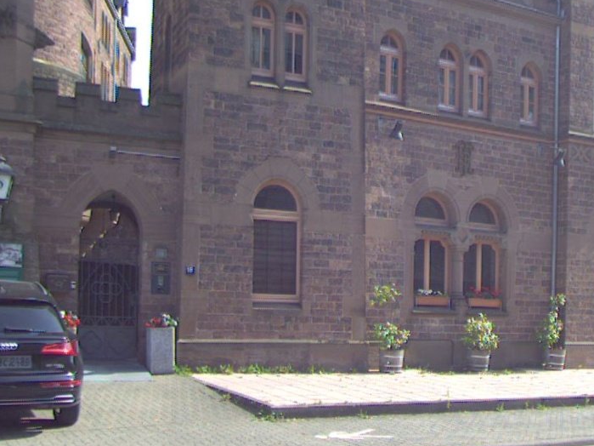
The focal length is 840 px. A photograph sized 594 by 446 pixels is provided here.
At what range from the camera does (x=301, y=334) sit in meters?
15.8

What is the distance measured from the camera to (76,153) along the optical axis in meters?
15.1

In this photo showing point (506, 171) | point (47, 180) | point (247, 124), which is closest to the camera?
point (47, 180)

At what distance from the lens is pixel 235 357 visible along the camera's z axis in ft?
50.1

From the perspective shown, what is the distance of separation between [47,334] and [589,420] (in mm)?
7550

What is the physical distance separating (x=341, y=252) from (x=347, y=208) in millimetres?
830

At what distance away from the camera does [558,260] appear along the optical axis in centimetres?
1899

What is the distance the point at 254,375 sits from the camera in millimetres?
13834

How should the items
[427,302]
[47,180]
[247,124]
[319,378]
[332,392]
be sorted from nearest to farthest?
[332,392] < [319,378] < [47,180] < [247,124] < [427,302]

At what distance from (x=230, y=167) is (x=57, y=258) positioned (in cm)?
342

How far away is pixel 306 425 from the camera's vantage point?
10.6 m

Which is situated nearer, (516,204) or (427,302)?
(427,302)

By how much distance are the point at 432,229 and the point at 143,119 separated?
21.4ft

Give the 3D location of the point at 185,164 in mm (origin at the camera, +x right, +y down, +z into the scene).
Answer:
(-1958, -978, 15346)

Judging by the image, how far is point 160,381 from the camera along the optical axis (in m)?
13.3

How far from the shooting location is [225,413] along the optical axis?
35.8ft

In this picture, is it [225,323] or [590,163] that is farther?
[590,163]

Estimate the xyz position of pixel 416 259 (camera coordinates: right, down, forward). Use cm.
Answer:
(260, 75, 1794)

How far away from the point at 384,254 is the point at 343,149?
2.28 metres

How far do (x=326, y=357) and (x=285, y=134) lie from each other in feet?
13.6

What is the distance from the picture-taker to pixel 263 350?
15.5 m

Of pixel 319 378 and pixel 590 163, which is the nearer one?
pixel 319 378

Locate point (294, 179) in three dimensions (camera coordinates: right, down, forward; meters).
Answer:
(-0.03, -0.78, 16.13)
